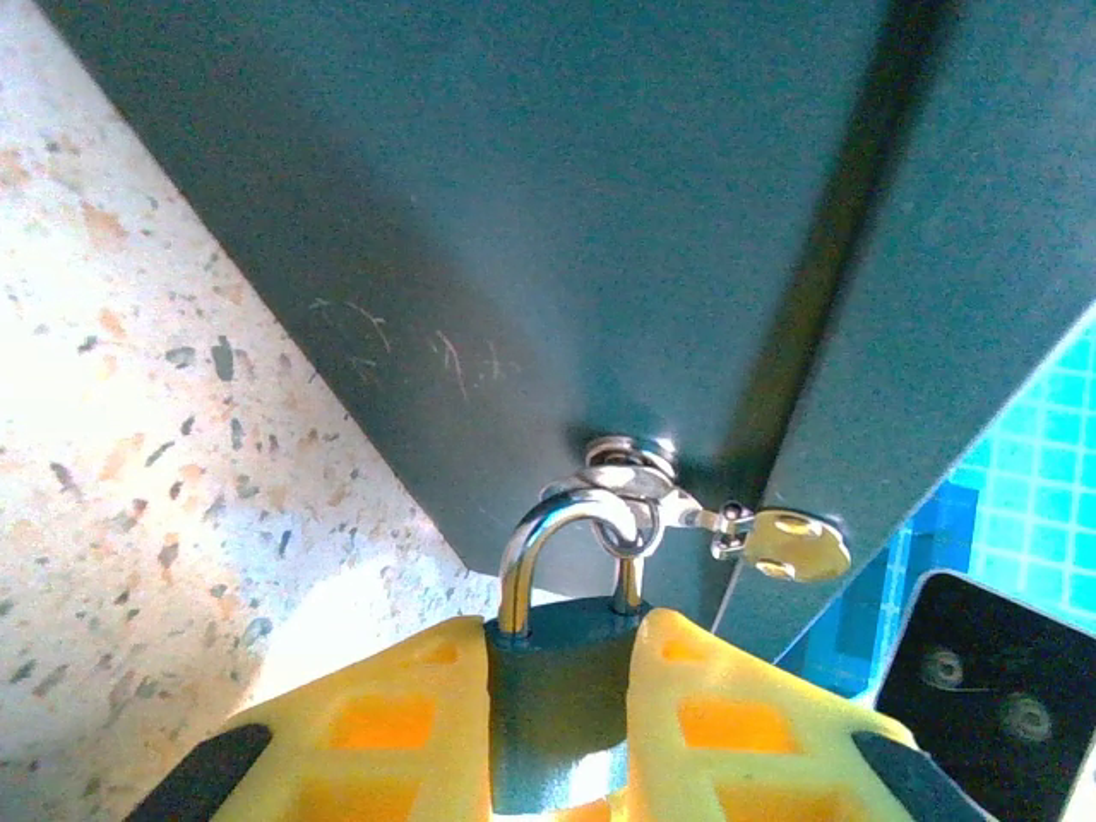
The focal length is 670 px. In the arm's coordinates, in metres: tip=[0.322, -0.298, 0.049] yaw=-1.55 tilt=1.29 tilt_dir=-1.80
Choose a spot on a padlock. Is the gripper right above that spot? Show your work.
Padlock: at (560, 655)
Going straight down, the gripper lands at: (320, 587)
Gap right in the picture ~ -0.008 m (as if seen from straight overhead; perspective puts the point's pixel right of the landing spot)
Gap up in the picture ~ 0.014 m (as if seen from straight overhead; perspective puts the point's pixel below the landing spot)
Picture right, in the arm's axes = (cos(yaw), sin(yaw)) = (cos(-1.55), sin(-1.55)) = (0.021, -1.000)
Picture up, in the arm's axes = (-sin(yaw), cos(yaw)) = (1.000, 0.021)
Move = gap right * picture right + gap up * picture up = -0.008 * (0.021, -1.000) + 0.014 * (1.000, 0.021) = (0.014, 0.008) m
New position = tip + move = (0.322, -0.298) + (0.014, 0.008) = (0.336, -0.290) m
Length of the move = sqrt(0.014**2 + 0.008**2) = 0.016 m
Lined up (within 0.02 m)? 0.016 < 0.02, so yes
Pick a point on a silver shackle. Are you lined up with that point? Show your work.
Silver shackle: at (584, 504)
Going straight down, the gripper lands at: (320, 587)
Gap right in the picture ~ 0.005 m
Gap up in the picture ~ 0.027 m
Picture right, in the arm's axes = (cos(yaw), sin(yaw)) = (cos(-1.55), sin(-1.55)) = (0.021, -1.000)
Picture up, in the arm's axes = (-sin(yaw), cos(yaw)) = (1.000, 0.021)
Move = gap right * picture right + gap up * picture up = 0.005 * (0.021, -1.000) + 0.027 * (1.000, 0.021) = (0.027, -0.004) m
New position = tip + move = (0.322, -0.298) + (0.027, -0.004) = (0.349, -0.302) m
Length of the move = sqrt(0.027**2 + (-0.004)**2) = 0.027 m
Lined up (within 0.02 m)? 0.027 >= 0.02, so no
